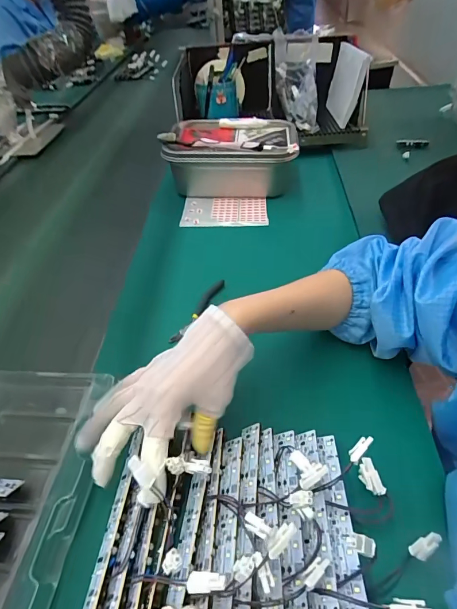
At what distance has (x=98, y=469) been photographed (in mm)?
298

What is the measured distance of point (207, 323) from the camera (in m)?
0.312

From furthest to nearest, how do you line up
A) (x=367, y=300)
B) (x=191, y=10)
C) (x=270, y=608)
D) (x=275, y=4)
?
(x=191, y=10), (x=275, y=4), (x=367, y=300), (x=270, y=608)

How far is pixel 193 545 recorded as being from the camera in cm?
27.7

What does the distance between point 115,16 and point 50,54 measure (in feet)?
3.657

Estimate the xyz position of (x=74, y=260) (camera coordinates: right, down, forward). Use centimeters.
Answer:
(-36.9, -10.4, 90.3)

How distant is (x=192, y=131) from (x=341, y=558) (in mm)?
707

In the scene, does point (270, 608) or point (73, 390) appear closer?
point (270, 608)

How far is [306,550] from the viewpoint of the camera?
280 millimetres

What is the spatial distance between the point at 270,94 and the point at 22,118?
0.669 meters

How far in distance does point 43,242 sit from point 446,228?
2.674 ft

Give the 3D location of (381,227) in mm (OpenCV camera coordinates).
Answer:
(307, -153, 743)

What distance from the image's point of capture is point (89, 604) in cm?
25.9

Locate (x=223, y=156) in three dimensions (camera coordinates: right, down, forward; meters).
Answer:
(-0.009, -0.251, 0.650)

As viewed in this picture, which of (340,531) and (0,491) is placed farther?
(0,491)

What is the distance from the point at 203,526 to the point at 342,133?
788 millimetres

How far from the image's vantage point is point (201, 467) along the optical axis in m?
0.276

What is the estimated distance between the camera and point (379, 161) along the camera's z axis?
808 mm

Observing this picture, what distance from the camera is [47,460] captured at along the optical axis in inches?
13.59

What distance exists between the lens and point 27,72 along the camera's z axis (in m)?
0.879

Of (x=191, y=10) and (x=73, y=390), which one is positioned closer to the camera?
(x=73, y=390)

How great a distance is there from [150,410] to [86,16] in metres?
1.014

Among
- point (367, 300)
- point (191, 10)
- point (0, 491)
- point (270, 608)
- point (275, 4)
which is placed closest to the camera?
point (270, 608)
